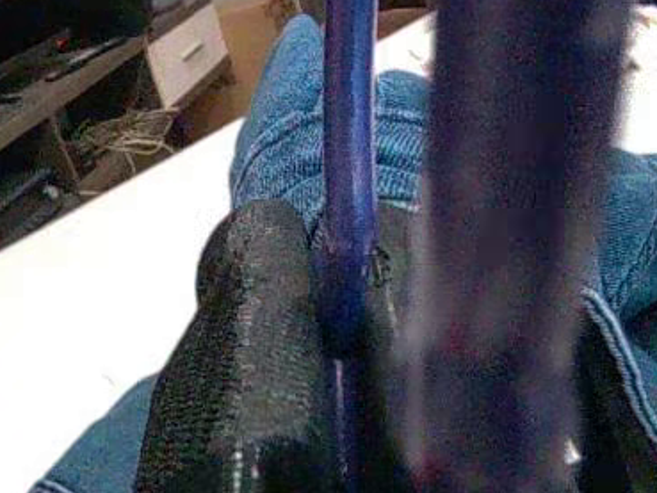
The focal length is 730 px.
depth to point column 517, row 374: 67mm
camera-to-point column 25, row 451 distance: 393mm
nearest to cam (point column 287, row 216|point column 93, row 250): Point column 287, row 216
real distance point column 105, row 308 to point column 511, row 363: 480mm
